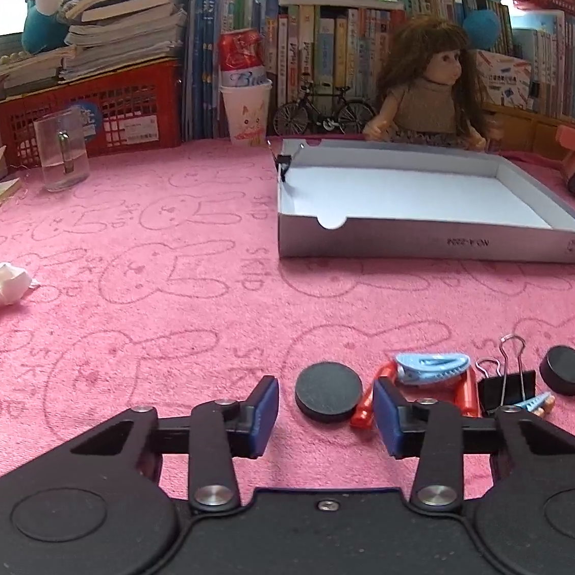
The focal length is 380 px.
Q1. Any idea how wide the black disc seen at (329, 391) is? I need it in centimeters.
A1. 3.3 cm.

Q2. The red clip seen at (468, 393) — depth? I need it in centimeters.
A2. 17.9 cm.

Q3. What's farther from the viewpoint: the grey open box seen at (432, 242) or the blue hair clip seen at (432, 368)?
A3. The grey open box.

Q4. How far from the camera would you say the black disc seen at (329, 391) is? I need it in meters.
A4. 0.182 m.

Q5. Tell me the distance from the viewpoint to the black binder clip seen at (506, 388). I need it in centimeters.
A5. 17.8 cm.

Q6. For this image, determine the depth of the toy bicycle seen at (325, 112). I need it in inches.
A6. 23.2 in.

